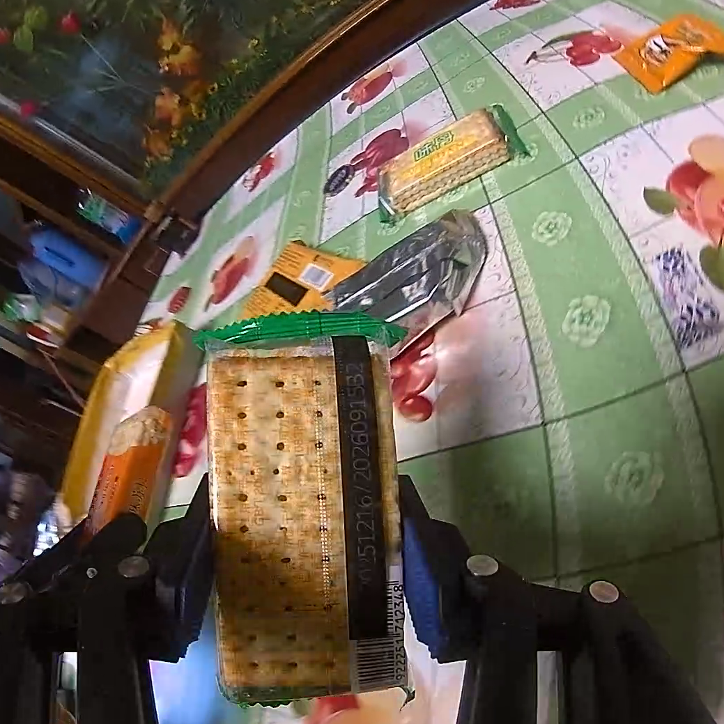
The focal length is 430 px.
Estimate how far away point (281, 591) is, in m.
0.09
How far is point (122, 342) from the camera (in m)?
1.81
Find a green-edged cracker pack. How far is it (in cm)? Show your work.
Pixel: (300, 508)
Endpoints: (216, 525), (398, 515)
Apparent size = sqrt((398 - 216)^2 + (525 - 515)^2) = 182 px
True size ≈ 4.4 cm
Distance from the camera = focal length * true size / apparent size = 430 * 4.4 / 182 = 10.4 cm
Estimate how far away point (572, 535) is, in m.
0.12
